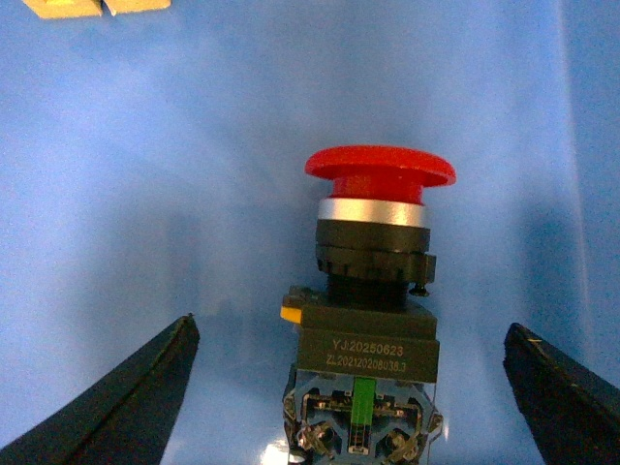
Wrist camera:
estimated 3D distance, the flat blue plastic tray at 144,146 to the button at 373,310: 9.0 centimeters.
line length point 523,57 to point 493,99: 1.7 centimeters.
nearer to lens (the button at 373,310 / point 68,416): Point 68,416.
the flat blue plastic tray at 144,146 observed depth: 12.5 centimeters.
